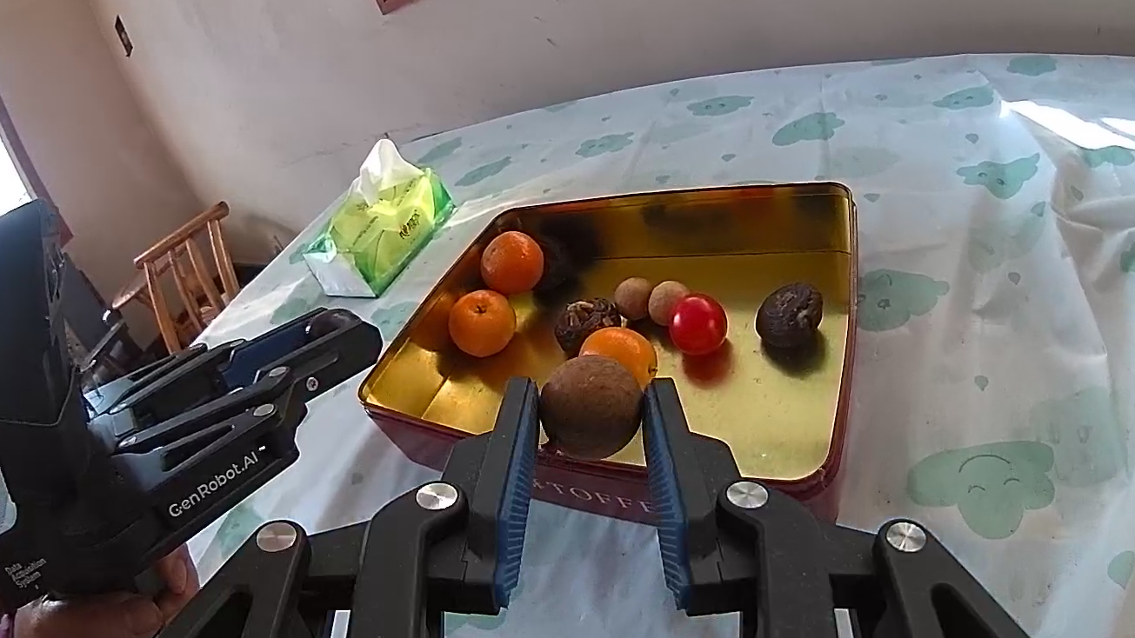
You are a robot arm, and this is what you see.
(1) Planning a pinch grasp on the red cherry tomato at x=701, y=323: how wide is it, in centimeters? A rough figure will do.
Solution: 3 centimetres
(2) Let me know the depth of the red cherry tomato at x=701, y=323. I need it in centimeters. A rough figure will do.
Solution: 26 centimetres
(3) Compare the depth of the tray at x=734, y=244 and the brown round fruit at x=590, y=402; which is closer to the camera?
Solution: The brown round fruit
